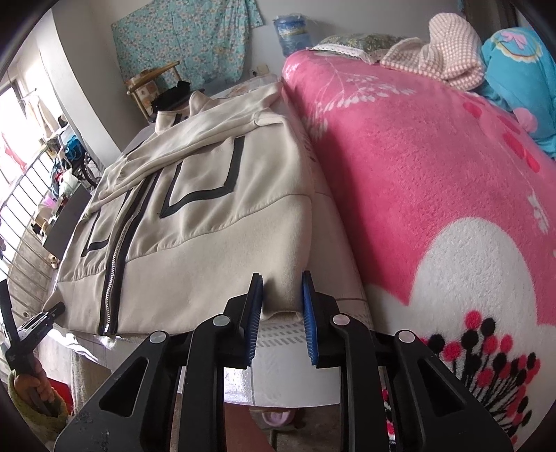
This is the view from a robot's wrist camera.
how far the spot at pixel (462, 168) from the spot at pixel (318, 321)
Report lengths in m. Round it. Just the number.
0.16
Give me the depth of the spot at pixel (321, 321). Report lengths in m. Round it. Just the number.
0.08
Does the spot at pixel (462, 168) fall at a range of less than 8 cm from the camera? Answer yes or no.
no
